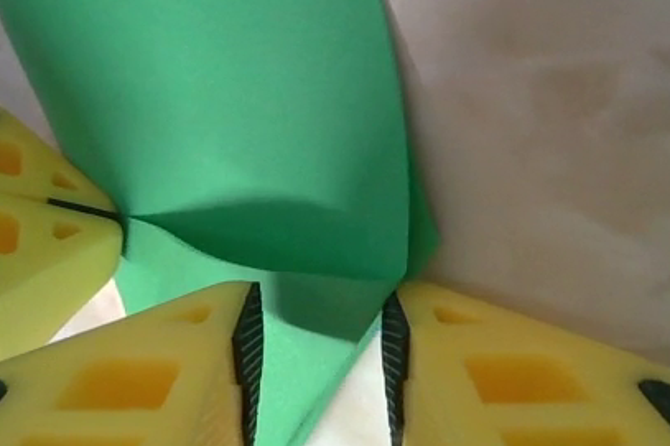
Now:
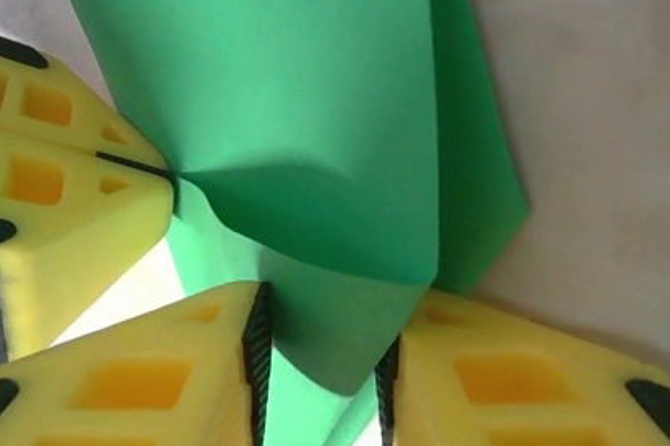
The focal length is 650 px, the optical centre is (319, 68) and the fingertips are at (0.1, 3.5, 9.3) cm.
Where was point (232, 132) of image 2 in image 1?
[182, 174]
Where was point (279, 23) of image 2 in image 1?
[224, 84]
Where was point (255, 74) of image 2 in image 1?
[204, 123]
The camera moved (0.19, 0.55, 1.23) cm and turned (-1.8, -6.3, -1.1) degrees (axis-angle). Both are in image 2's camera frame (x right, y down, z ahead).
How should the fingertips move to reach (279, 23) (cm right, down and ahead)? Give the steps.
In image 1: (224, 84)
Lens distortion: small
Corrected for the turn = (224, 84) rotated by (1.8, 6.3, 1.1) degrees = (296, 62)
Parallax in y = 62 - 23 = 39 px
Pixels from centre = 62 - 68 = -6 px
Depth = (focal length · move down - pixels from centre · move ahead) / parallax = (650 · 0.55 - (-6) · 1.23) / 39 = (357.5 - (-7.38)) / 39 = 364.88 / 39 = 9.4 cm
Right of the camera = (x - centre x) · depth / focal length = (279 - 319) · 9.4 / 650 = -0.6 cm
Down from the camera = (y - centre y) · depth / focal length = (23 - 68) · 9.4 / 650 = -0.7 cm
Offset = (right, down, depth) - fingertips = (-0.6, -0.7, 9.4) - (0.1, 3.5, 9.3) = (-0.7, -4.2, 0.1) cm
Between the fingers? no
